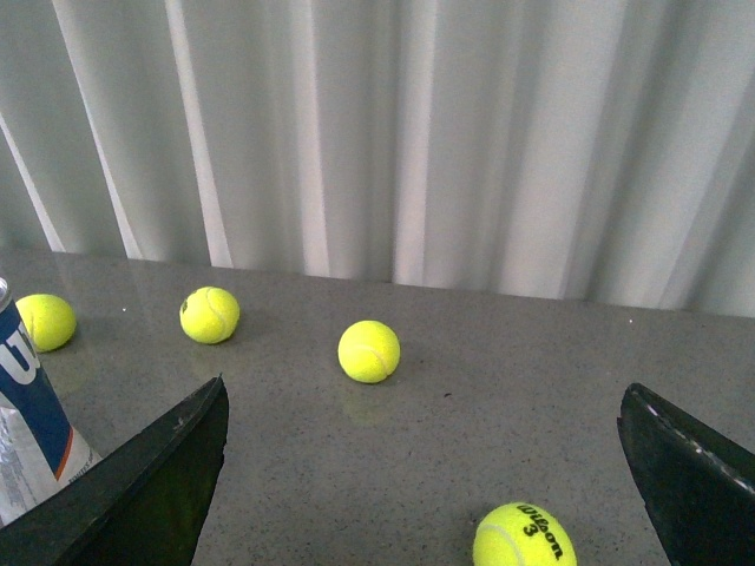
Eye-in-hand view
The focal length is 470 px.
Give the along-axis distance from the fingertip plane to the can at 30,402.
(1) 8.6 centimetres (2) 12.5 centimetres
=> 2
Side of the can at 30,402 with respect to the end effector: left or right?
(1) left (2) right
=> 1
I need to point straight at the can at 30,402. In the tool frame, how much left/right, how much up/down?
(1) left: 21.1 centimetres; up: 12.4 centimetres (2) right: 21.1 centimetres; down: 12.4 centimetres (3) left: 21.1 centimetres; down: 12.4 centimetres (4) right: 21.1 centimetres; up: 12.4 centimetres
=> 3
